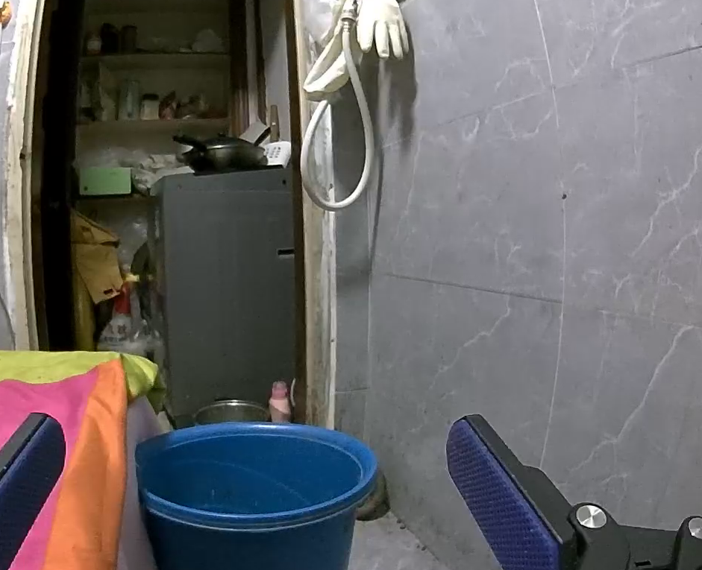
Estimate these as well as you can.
- I need to know if the spot at pixel (88, 339) is closer than 0.8 m to the camera. (Y/N)
- N.
- Of the spot at pixel (236, 498) and the spot at pixel (251, 213), which sits deeper in the scene?
- The spot at pixel (251, 213).
- The spot at pixel (236, 498) from the spot at pixel (251, 213), distance?
- Around 0.97 m.
